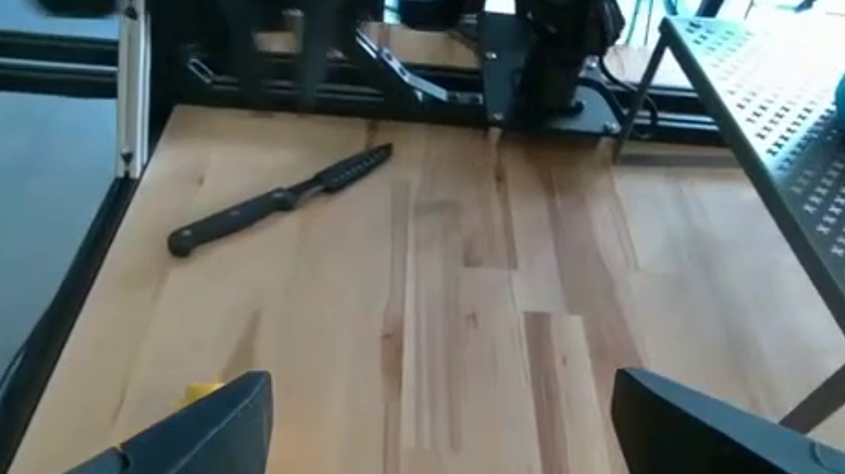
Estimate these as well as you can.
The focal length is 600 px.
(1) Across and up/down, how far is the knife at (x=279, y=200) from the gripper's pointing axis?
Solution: left: 10.8 cm / down: 4.8 cm
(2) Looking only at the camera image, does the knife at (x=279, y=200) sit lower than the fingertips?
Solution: no
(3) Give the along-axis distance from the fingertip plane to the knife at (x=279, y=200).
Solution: 38.7 cm
